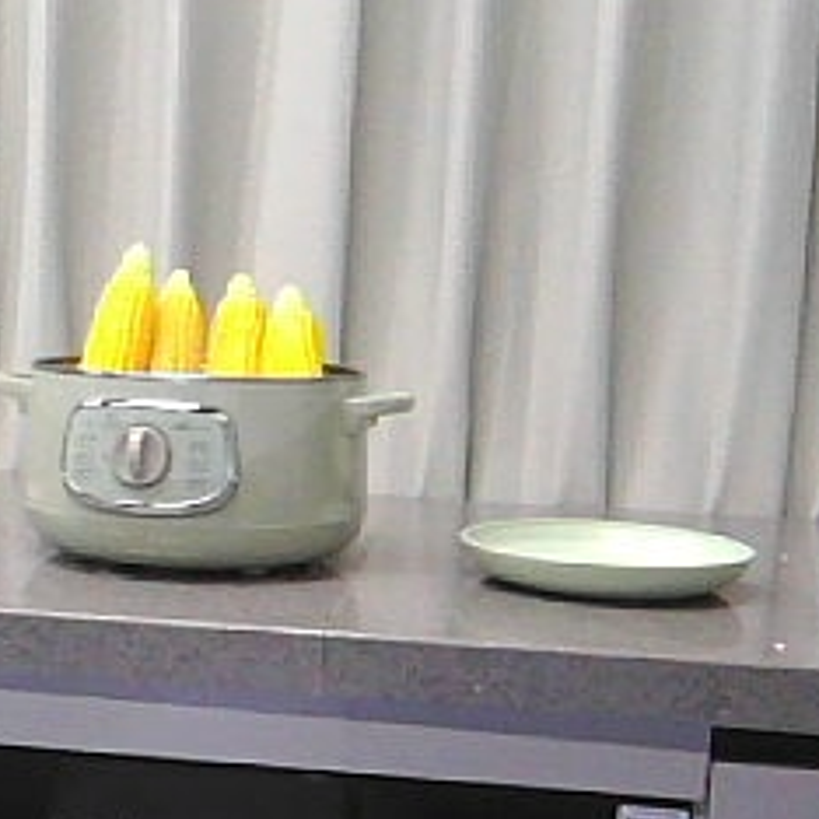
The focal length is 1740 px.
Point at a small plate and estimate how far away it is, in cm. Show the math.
Pixel: (554, 554)
Edge pixels: (477, 558), (750, 558)
Size in the image = 750 - 477 = 273 px
Real size ≈ 17.9 cm
Distance from the camera = focal length · real size / size in the image = 1740 · 17.9 / 273 = 114.1 cm
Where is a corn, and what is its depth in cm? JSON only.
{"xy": [180, 316], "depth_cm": 129.4}
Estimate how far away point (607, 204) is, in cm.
152.1
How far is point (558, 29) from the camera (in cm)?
151.6
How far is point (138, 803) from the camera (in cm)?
107.9
